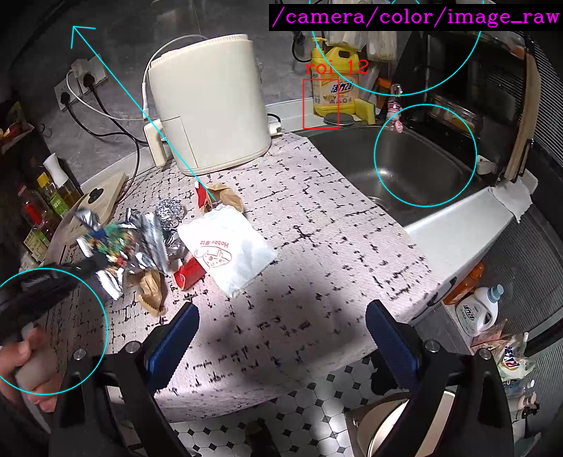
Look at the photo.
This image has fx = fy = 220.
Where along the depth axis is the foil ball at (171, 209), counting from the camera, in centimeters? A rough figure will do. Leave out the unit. 30
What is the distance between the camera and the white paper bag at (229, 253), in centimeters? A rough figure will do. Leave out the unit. 23
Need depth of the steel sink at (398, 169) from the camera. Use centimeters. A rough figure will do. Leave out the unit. 52
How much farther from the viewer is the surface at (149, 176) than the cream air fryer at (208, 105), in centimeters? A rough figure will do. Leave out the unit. 17
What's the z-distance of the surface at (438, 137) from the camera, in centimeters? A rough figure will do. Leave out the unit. 39
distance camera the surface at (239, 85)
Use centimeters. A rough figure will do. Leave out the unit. 28
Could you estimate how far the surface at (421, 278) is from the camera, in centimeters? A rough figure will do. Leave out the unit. 20
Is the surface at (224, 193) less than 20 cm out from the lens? No.
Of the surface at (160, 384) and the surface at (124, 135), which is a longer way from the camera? surface at (124, 135)
